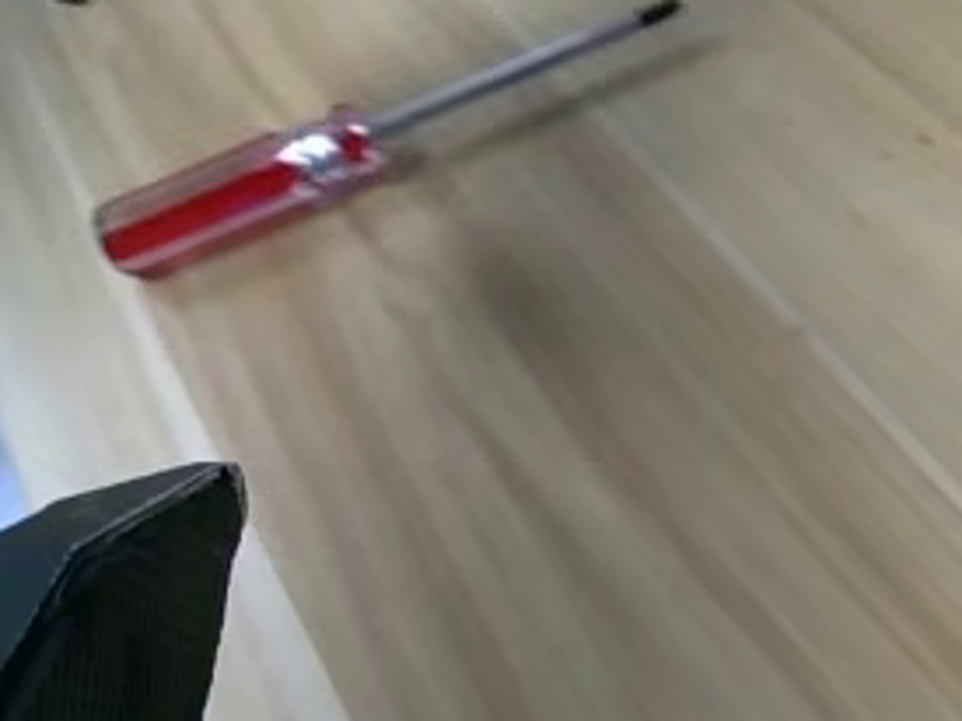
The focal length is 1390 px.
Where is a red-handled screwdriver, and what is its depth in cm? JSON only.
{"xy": [243, 194], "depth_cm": 38.8}
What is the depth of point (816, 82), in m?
0.367
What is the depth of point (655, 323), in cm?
33.8
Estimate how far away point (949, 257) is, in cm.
32.6
